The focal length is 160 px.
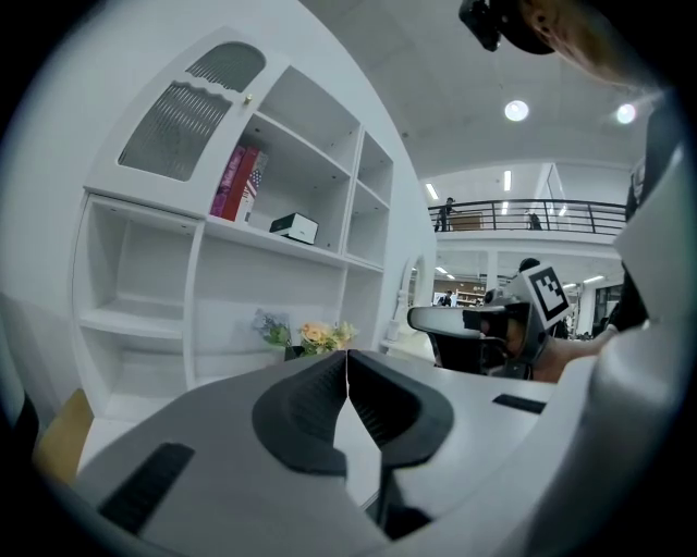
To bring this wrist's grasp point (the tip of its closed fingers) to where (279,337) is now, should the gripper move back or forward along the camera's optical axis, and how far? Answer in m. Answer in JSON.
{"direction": "forward", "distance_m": 0.441}

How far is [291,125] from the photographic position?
0.594 m

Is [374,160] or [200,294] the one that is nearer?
[200,294]

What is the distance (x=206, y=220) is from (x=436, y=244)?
2724mm

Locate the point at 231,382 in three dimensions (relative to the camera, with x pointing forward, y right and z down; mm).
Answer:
(60, -55, 51)

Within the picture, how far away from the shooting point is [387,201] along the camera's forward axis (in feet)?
2.570

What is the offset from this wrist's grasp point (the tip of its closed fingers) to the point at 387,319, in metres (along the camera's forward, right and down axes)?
(1.200, 0.329, 0.316)

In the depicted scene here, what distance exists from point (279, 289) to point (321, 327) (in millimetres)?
276

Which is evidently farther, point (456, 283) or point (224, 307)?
point (456, 283)

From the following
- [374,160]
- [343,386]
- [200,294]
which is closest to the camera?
[343,386]

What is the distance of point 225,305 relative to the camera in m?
0.515

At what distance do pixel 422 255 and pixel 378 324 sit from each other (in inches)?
46.16

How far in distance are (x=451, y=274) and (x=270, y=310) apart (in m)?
6.024

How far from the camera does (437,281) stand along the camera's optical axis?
553.4 cm

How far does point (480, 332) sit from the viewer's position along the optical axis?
0.431 ft

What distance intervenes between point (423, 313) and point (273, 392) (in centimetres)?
15.9

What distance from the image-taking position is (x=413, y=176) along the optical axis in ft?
5.385

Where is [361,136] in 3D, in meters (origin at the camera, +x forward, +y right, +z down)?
(0.594, 0.064, -0.609)

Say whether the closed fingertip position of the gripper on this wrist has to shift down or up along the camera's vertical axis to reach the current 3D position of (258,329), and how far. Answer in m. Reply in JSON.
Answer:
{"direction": "down", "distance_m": 0.145}

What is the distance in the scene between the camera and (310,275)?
30.48 inches

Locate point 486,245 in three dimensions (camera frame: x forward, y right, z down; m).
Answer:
(3.190, 3.330, -0.705)

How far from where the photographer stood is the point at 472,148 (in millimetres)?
3174

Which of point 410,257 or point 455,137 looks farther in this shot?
point 455,137

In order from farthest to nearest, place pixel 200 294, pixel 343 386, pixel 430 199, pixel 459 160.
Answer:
1. pixel 430 199
2. pixel 459 160
3. pixel 200 294
4. pixel 343 386

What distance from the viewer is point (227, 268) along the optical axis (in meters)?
0.513

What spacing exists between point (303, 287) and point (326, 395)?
2.270 feet

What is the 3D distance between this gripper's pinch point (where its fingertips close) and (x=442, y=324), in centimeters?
10.2
